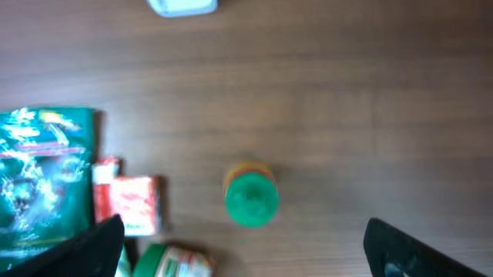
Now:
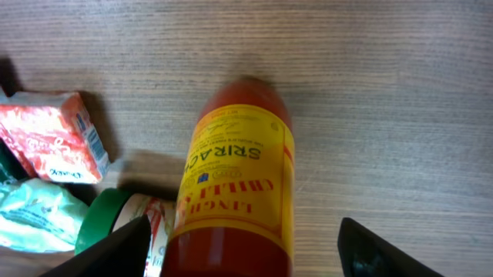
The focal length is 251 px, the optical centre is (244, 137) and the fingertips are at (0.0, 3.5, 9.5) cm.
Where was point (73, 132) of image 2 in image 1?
[151, 193]
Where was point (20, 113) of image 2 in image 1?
[125, 180]
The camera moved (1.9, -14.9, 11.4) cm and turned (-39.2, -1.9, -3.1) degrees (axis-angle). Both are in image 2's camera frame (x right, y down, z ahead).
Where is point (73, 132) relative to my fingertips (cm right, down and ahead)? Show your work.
Match in image 1: (151, 193)
Lens distortion: small
Corrected for the turn = (151, 193) rotated by (39.2, 1.9, 3.1) degrees = (154, 6)
Disparity in y = 6 - 132 = -126 px
Pixels from centre = 6 - 137 = -131 px
Depth = (focal length × move down - pixels from centre × move ahead) / disparity = (251 × (-14.9) - (-131) × 11.4) / (-126) = (-3739.9 - (-1493.4)) / (-126) = -2246.5 / (-126) = 17.8 cm
Right of the camera = (x - centre x) × depth / focal length = (73 - 244) × 17.8 / 251 = -12.1 cm
Down from the camera = (y - centre y) × depth / focal length = (132 - 137) × 17.8 / 251 = -0.4 cm
Offset = (right, down, depth) - fingertips = (-12.1, -0.4, 17.8) - (0.0, 3.5, 9.5) = (-12.1, -3.9, 8.3) cm
If I closed now, would that point be between the fingertips? no
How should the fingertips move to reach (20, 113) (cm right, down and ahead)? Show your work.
Match in image 1: (125, 180)
Lens distortion: small
Corrected for the turn = (125, 180) rotated by (39.2, 1.9, 3.1) degrees = (122, -12)
Disparity in y = -12 - 113 = -125 px
Pixels from centre = -12 - 137 = -149 px
Depth = (focal length × move down - pixels from centre × move ahead) / disparity = (251 × (-14.9) - (-149) × 11.4) / (-125) = (-3739.9 - (-1698.6)) / (-125) = -2041.3 / (-125) = 16.3 cm
Right of the camera ≈ -14.7 cm
Down from the camera ≈ -1.6 cm
Offset = (right, down, depth) - fingertips = (-14.7, -1.6, 16.3) - (0.0, 3.5, 9.5) = (-14.7, -5.1, 6.8) cm
If I closed now, would that point be between the fingertips? no
